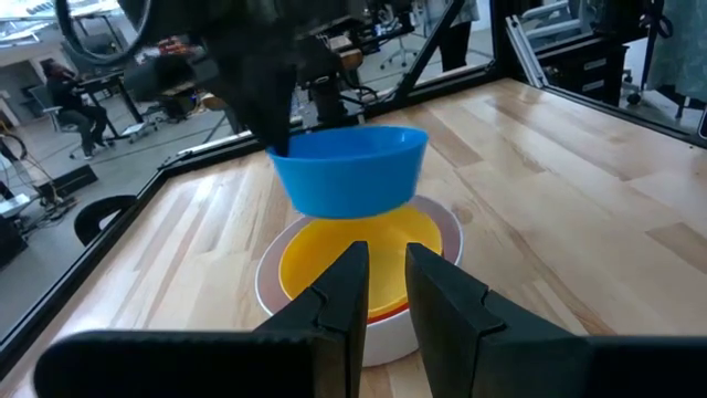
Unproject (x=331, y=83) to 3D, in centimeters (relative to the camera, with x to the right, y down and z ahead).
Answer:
(-4.7, -22.9, 68.4)

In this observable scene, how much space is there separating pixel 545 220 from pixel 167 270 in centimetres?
41.4

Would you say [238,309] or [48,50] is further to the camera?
[48,50]

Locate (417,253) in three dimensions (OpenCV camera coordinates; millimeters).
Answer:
(16, 13, 95)

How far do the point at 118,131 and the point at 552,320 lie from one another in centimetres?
432.1

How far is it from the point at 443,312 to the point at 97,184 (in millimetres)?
3522

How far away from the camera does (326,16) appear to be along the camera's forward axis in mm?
241

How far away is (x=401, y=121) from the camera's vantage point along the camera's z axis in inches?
25.75

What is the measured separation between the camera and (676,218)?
0.287 meters

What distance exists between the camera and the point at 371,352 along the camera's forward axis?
0.755 ft

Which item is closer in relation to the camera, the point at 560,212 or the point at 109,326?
the point at 560,212

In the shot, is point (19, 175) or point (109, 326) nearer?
point (109, 326)

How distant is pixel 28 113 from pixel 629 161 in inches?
177.11

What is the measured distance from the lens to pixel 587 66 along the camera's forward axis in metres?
0.690

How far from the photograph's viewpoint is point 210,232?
0.478m

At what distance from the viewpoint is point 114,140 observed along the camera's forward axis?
12.695 feet

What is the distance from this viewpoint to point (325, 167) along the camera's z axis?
214 millimetres

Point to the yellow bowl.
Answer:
(389,249)
